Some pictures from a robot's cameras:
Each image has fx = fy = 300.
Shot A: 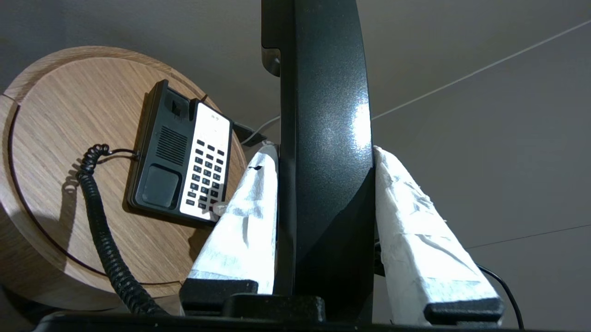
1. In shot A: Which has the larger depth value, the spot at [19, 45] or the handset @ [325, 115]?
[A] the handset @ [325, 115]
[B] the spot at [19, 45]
B
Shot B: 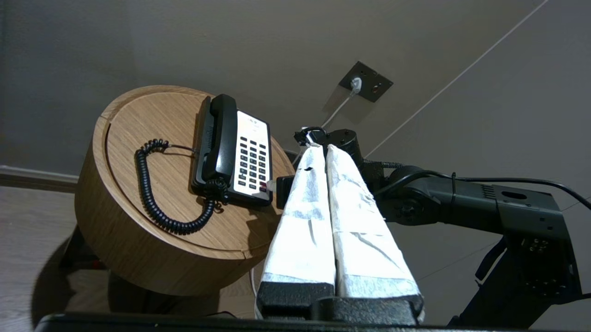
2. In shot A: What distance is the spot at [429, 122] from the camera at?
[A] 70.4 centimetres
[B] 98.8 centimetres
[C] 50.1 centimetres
B
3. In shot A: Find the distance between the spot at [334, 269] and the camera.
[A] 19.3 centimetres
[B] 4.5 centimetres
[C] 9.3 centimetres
C
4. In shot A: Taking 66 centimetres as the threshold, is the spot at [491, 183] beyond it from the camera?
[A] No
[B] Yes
B
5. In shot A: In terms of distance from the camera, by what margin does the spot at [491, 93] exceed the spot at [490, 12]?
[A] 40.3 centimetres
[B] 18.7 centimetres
B
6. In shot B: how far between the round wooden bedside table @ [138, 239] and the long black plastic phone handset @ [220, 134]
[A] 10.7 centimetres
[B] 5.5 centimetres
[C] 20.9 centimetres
C
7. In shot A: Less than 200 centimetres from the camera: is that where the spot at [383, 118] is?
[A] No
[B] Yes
B
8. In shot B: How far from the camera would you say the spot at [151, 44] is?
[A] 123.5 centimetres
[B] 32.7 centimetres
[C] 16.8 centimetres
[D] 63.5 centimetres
D
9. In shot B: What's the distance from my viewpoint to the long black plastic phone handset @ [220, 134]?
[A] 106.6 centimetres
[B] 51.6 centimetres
B
